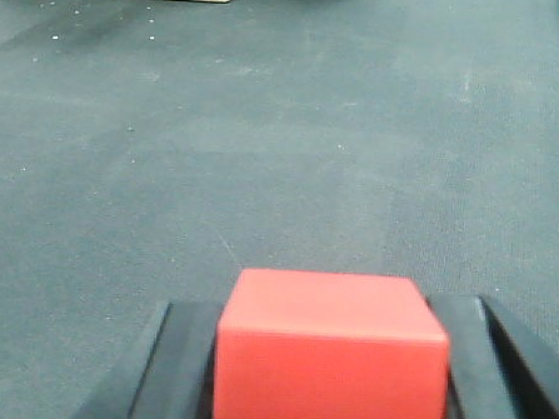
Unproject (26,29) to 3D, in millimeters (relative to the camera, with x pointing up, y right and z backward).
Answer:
(274, -381, -952)

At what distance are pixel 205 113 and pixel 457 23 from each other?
0.436 m

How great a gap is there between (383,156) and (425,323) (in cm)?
54.2

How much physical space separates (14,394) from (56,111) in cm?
40.3

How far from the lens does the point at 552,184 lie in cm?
57.3

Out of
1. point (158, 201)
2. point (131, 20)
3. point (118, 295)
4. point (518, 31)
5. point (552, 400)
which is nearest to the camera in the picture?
point (552, 400)

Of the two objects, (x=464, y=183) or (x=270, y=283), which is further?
(x=464, y=183)

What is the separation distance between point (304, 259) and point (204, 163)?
7.06 inches

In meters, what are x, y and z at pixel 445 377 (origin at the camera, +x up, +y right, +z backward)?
(-0.024, 0.024, -0.088)

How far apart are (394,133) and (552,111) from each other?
18.9 centimetres

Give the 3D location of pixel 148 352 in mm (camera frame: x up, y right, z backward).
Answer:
(-21, -20, -96)

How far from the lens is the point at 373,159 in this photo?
2.038 feet

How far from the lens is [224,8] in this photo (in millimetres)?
994

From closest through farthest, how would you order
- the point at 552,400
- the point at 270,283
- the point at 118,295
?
the point at 552,400 → the point at 270,283 → the point at 118,295

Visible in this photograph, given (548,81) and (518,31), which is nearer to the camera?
(548,81)

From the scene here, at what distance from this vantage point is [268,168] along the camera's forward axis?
615mm

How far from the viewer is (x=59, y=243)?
21.26 inches

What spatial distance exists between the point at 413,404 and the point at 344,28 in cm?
87.6

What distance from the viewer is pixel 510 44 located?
2.751ft

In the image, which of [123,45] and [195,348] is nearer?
[195,348]

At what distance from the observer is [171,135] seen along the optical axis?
0.676 meters

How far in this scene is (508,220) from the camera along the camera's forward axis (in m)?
0.532

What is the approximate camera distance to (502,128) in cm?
66.1
